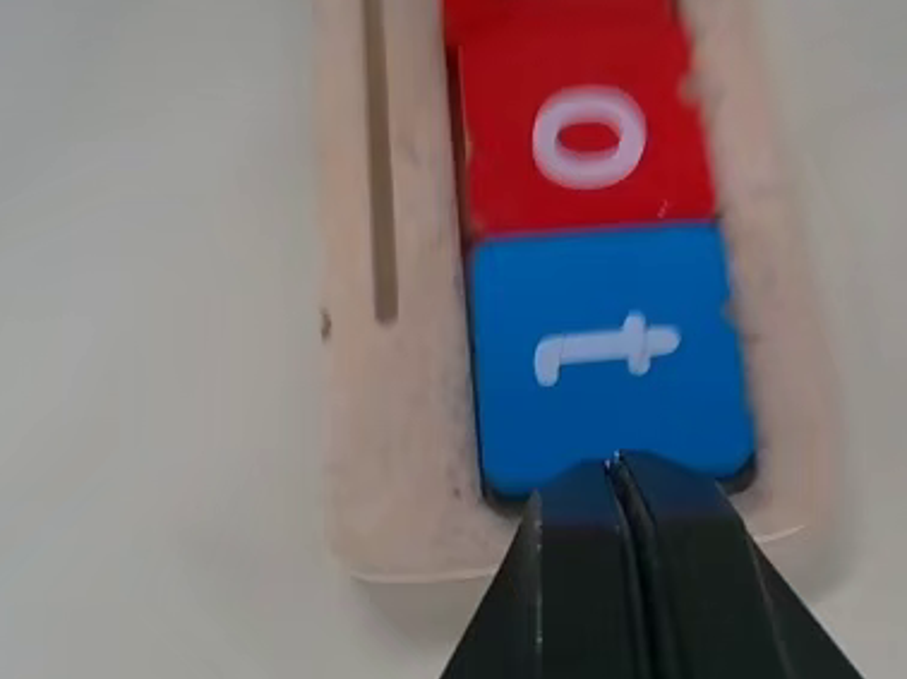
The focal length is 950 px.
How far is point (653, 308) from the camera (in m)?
0.111
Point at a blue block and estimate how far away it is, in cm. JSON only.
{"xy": [605, 337], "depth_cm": 11.0}
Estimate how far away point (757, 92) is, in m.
0.131
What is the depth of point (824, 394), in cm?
12.1
